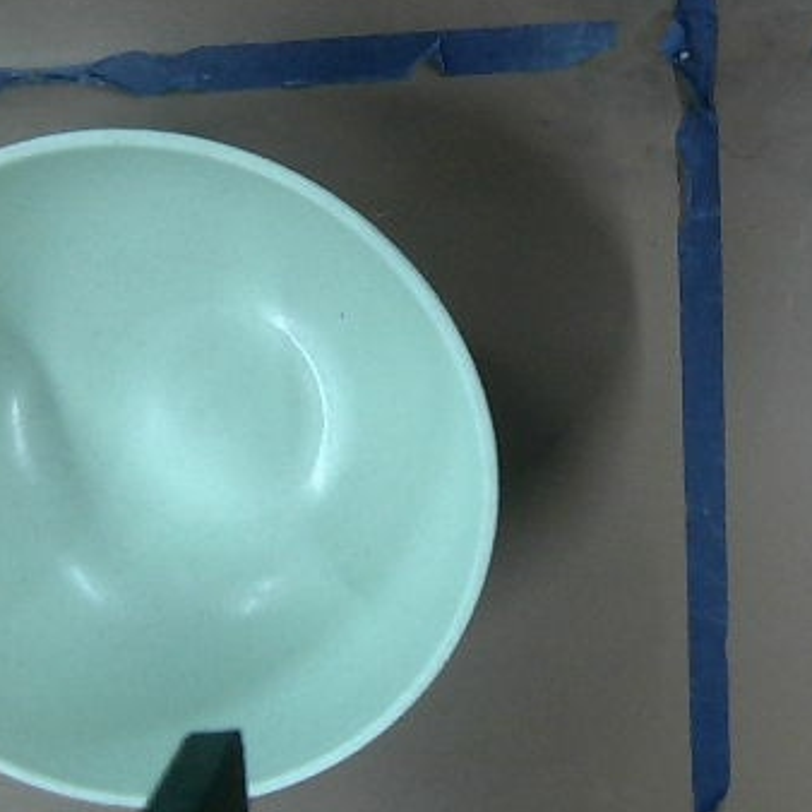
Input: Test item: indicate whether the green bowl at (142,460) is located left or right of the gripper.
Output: left
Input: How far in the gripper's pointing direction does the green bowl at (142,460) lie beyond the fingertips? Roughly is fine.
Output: 11 cm ahead.
